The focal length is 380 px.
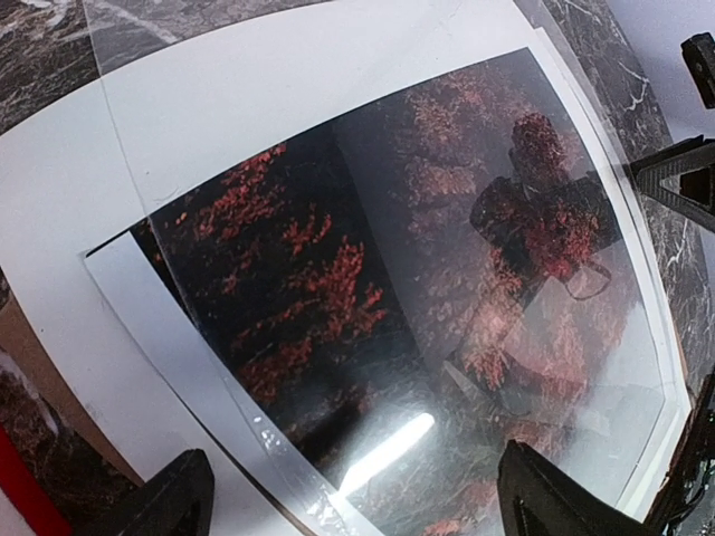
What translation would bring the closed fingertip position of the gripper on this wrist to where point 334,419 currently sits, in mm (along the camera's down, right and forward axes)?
(-5, -7, 27)

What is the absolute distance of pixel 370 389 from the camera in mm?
126

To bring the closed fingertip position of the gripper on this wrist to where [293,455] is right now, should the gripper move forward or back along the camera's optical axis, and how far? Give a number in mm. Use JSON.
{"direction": "forward", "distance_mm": 21}

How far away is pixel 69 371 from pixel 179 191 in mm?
63

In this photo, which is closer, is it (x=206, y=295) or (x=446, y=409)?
(x=206, y=295)

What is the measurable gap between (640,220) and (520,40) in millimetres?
170

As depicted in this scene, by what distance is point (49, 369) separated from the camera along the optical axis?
0.277 ft

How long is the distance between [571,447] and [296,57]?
23.5cm

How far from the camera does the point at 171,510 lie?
0.223 feet

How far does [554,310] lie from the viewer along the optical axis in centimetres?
17.4

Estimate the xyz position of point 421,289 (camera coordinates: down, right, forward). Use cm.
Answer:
(0.7, 2.7, 14.0)

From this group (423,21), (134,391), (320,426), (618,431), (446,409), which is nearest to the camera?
(134,391)

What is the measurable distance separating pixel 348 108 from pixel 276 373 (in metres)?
0.097

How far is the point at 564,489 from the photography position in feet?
0.207

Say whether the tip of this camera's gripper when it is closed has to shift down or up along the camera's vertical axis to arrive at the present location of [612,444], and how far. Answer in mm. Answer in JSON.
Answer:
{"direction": "down", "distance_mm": 64}

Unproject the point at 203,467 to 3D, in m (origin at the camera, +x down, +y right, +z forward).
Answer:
(0.053, -0.039, 0.089)

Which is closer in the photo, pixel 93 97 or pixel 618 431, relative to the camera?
pixel 93 97

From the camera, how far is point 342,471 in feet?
0.389

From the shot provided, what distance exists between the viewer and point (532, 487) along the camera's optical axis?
0.072 metres

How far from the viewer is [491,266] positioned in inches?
6.18

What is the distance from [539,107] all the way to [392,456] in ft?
0.658

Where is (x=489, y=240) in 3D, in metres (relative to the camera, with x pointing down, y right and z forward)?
(-0.012, 0.062, 0.158)

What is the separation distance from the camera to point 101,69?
9.9 centimetres

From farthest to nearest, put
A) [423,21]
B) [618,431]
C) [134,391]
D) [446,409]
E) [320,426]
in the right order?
[618,431] → [423,21] → [446,409] → [320,426] → [134,391]

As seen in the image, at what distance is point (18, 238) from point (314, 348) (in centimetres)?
10.0

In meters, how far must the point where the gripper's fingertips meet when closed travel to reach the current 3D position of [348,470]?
0.031

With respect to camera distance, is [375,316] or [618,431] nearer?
[375,316]
